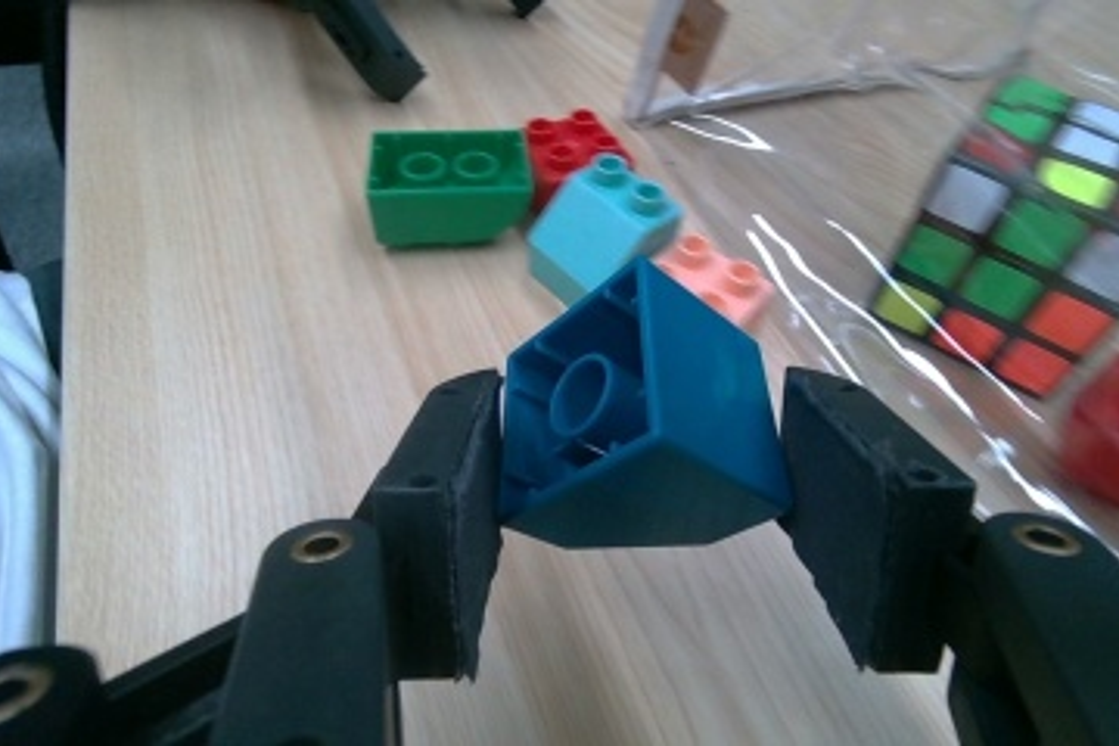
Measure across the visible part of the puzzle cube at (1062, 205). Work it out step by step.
Real span ≈ 7.5 cm
Edge pixels: (984, 364), (1111, 108)
Apparent span = sqrt((1111 - 984)^2 + (364 - 108)^2) = 286 px
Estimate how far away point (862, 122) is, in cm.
28.1
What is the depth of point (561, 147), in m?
0.217
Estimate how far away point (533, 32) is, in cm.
31.4
